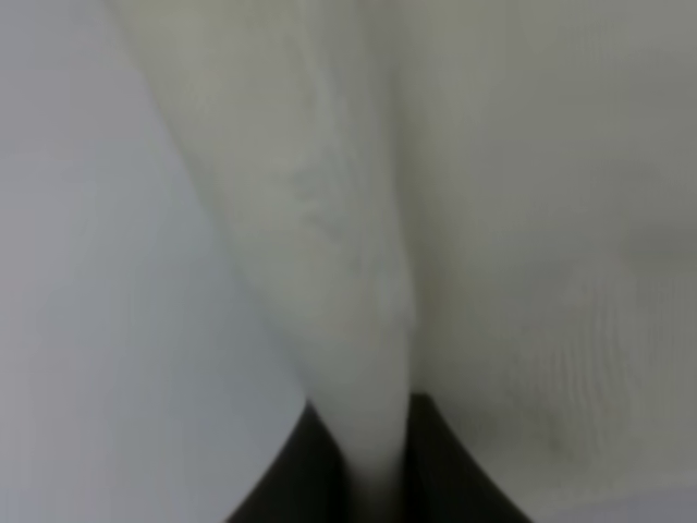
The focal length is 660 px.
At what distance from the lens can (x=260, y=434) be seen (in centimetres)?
14.7

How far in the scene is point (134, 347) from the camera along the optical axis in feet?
0.462

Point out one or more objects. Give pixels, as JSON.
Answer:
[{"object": "cloth", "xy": [436, 196]}]

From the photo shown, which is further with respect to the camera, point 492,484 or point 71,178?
point 71,178

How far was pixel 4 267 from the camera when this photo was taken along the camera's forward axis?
135 mm

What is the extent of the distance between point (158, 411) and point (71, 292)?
0.032 metres

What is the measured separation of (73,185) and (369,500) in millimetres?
80

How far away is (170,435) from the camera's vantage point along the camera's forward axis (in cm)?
14.9

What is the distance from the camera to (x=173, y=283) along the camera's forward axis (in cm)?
13.4

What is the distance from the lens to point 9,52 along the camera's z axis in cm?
11.9

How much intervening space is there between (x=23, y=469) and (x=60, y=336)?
0.037 meters

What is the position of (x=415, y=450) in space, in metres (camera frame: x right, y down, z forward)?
(0.009, 0.027, 0.096)

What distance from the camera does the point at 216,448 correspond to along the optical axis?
0.489ft

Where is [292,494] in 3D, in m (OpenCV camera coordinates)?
(-0.007, 0.029, 0.085)

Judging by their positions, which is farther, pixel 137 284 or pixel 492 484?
pixel 137 284

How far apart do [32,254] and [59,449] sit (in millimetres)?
47

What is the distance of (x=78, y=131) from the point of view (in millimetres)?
124
